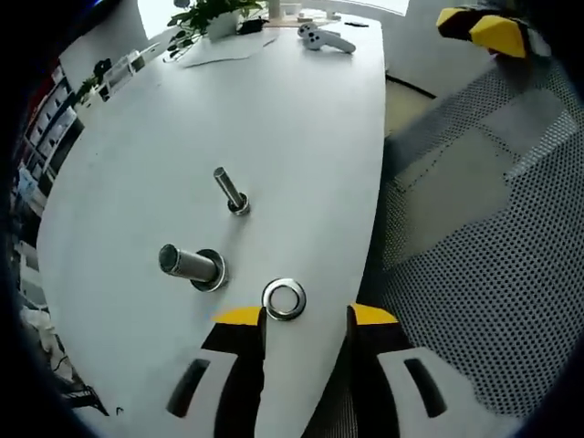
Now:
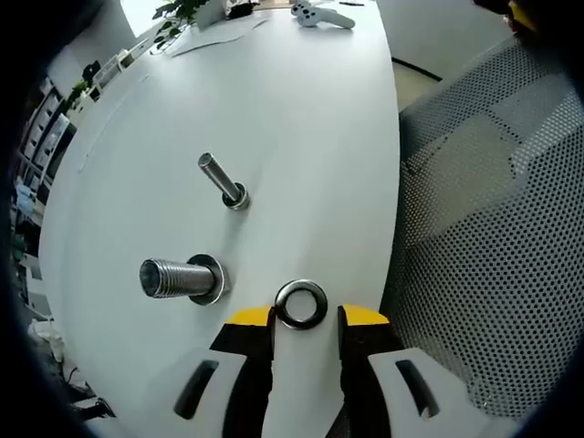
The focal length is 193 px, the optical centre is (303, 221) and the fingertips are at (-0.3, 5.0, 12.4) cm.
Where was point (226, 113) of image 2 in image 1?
[234, 128]
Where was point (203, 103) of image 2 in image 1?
[213, 116]
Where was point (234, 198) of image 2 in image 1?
[237, 205]
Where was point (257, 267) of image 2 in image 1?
[253, 264]
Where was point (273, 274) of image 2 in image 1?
[266, 271]
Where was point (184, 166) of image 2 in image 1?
[195, 173]
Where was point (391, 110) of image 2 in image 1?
[378, 136]
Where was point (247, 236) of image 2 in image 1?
[247, 239]
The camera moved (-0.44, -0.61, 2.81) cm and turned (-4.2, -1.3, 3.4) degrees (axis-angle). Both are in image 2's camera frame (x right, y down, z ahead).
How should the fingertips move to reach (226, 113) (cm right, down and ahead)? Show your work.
In image 1: (234, 128)
Lens distortion: too large to triangulate
Depth by eye ≈ 17.8 cm
Right of the camera ≈ -8.6 cm
Down from the camera ≈ -12.0 cm
Offset = (right, down, depth) - fingertips = (-8.6, -12.0, 17.8) - (-0.3, 5.0, 12.4) = (-8.3, -17.0, 5.4) cm
Is that point where the fingertips would close? no
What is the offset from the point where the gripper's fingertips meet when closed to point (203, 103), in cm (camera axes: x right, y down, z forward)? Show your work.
In image 1: (213, 116)
Lens distortion: too large to triangulate
Depth by eye ≈ 18.8 cm
Right of the camera ≈ -12.8 cm
Down from the camera ≈ -15.0 cm
Offset = (right, down, depth) - fingertips = (-12.8, -15.0, 18.8) - (-0.3, 5.0, 12.4) = (-12.5, -20.0, 6.4) cm
Is that point where the fingertips would close? no
